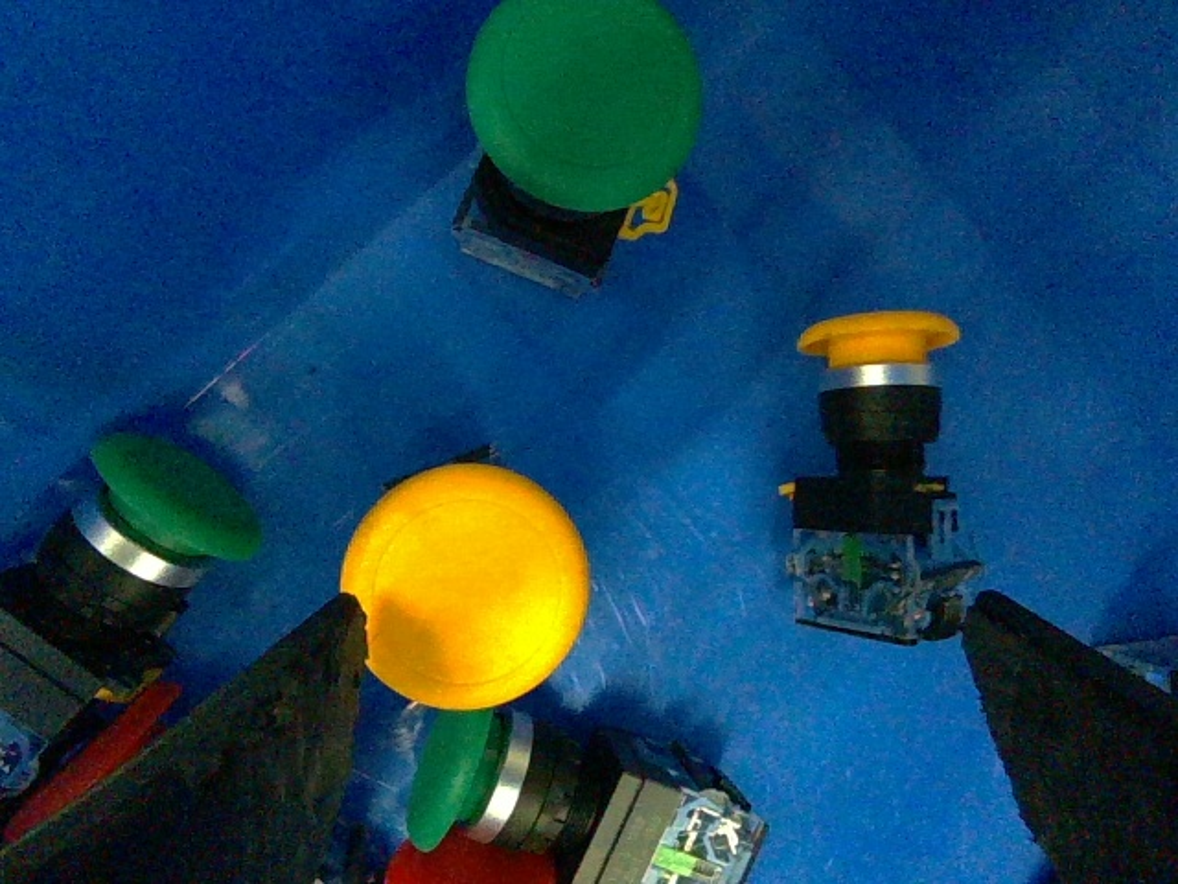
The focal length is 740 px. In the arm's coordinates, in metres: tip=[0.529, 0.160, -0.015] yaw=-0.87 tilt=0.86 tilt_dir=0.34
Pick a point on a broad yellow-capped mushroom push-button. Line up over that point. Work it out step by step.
Broad yellow-capped mushroom push-button: pixel (464, 582)
Going straight down, the gripper lands at: (605, 610)
Error right in the picture ~ -0.022 m
Error up in the picture ~ 0.004 m
Picture right, in the arm's axes = (cos(yaw), sin(yaw)) = (cos(-0.87), sin(-0.87)) = (0.645, -0.764)
Picture up, in the arm's axes = (-sin(yaw), cos(yaw)) = (0.764, 0.645)
Move = error right * picture right + error up * picture up = -0.022 * (0.645, -0.764) + 0.004 * (0.764, 0.645) = (-0.011, 0.019) m
Goal = tip + move = (0.529, 0.160) + (-0.011, 0.019) = (0.518, 0.179) m
Distance to move = sqrt((-0.011)**2 + 0.019**2) = 0.022 m
Lined up before the move (within 0.02 m)? 0.022 >= 0.02, so no
